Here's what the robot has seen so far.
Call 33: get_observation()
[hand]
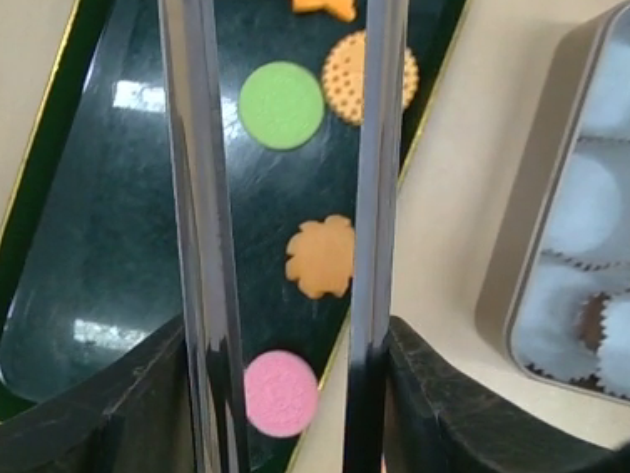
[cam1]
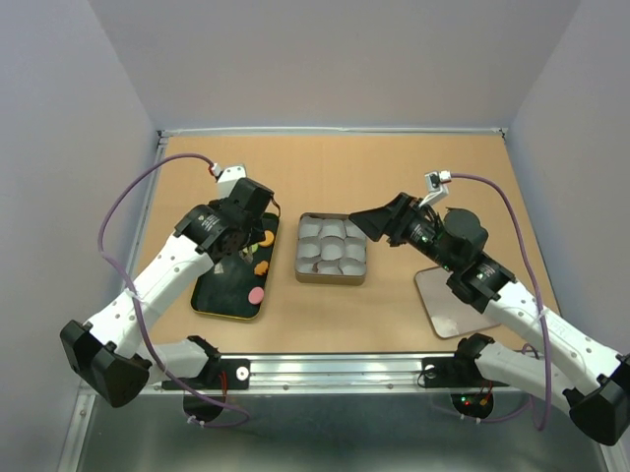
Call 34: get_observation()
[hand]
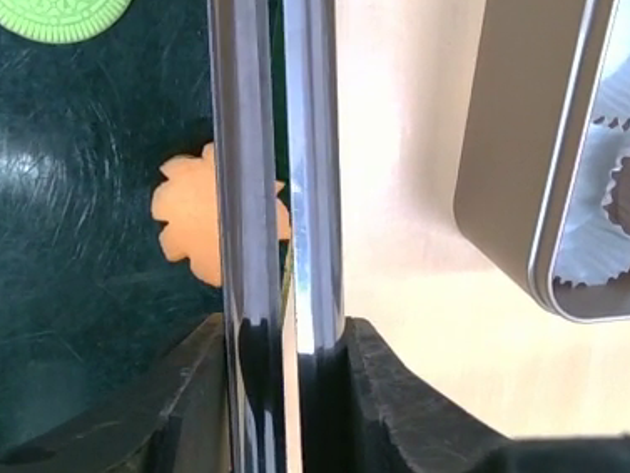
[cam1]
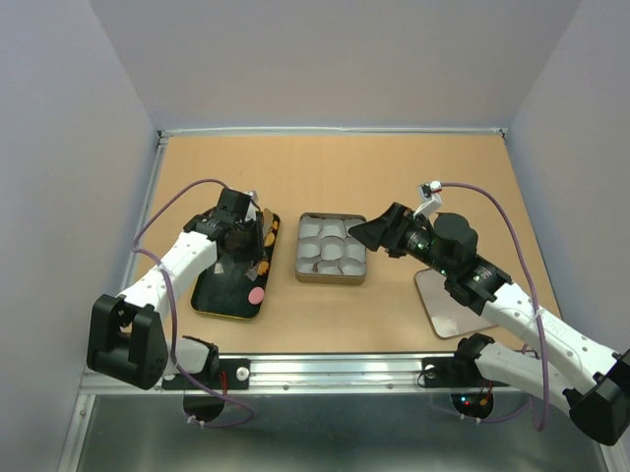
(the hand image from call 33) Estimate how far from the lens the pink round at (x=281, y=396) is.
From the lens, the pink round at (x=281, y=396) is about 33.7 cm away.

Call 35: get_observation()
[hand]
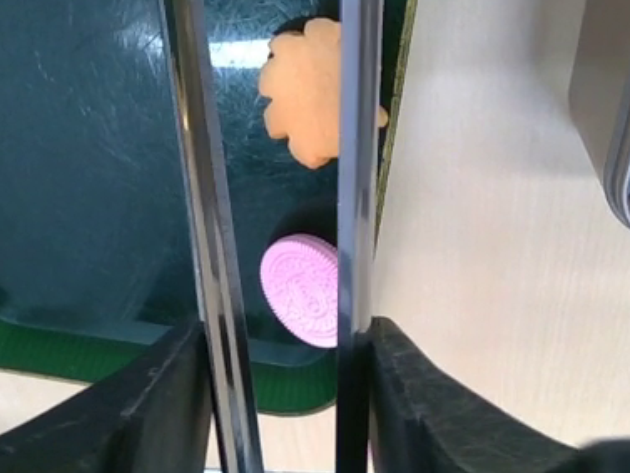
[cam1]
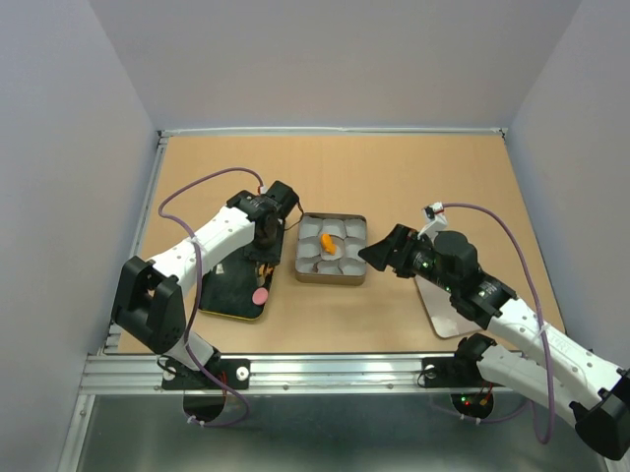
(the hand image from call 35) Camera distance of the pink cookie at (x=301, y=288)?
The distance from the camera to the pink cookie at (x=301, y=288) is 23.6 cm.

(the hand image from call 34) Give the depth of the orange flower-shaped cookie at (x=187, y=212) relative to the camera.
The z-distance from the camera to the orange flower-shaped cookie at (x=187, y=212) is 19.6 cm.

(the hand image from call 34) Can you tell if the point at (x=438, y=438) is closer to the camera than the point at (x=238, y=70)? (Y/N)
Y

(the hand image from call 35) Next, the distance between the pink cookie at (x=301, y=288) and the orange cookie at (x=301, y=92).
The straight-line distance between the pink cookie at (x=301, y=288) and the orange cookie at (x=301, y=92) is 7.4 cm.

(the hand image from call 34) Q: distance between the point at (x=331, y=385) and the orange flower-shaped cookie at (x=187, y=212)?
The straight-line distance between the point at (x=331, y=385) and the orange flower-shaped cookie at (x=187, y=212) is 9.8 cm.

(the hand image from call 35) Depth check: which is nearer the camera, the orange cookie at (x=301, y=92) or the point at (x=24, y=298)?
Of the two, the orange cookie at (x=301, y=92) and the point at (x=24, y=298), the one nearest the camera is the orange cookie at (x=301, y=92).

